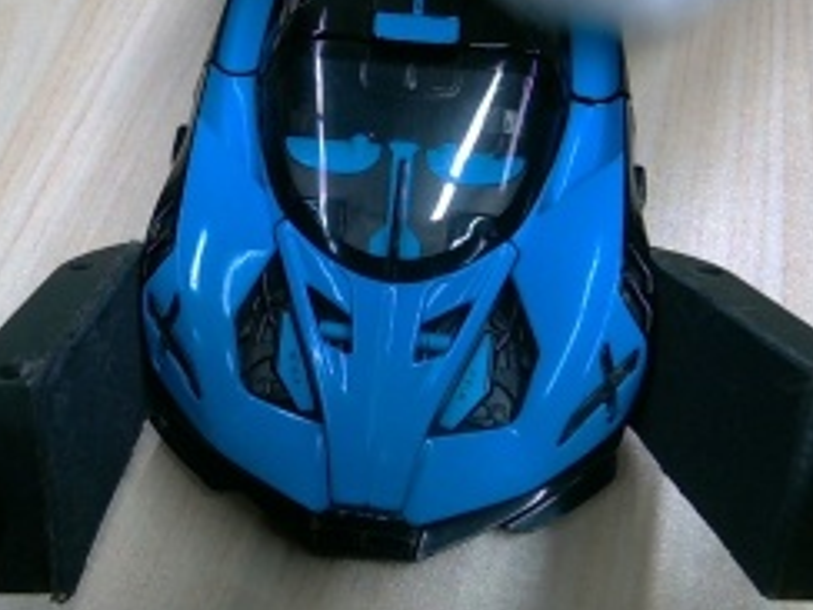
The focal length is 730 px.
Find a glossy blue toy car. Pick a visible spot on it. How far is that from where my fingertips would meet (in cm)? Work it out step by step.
Where the fingertips would meet: pixel (381, 291), depth ≈ 11.4 cm
Glossy blue toy car: pixel (394, 248), depth ≈ 8.3 cm
Ahead = object depth − fingertip depth = 8.3 − 11.4 = -3.1 cm
Right of the fingertips ≈ -0.1 cm
Down from the fingertips ≈ -0.7 cm
Total distance = √(ahead² + right² + down²) = √((-3.1)² + (-0.1)² + (-0.7)²) = 3.2 cm
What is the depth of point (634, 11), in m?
0.090
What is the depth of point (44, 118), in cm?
13.7
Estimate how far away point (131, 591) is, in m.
0.100
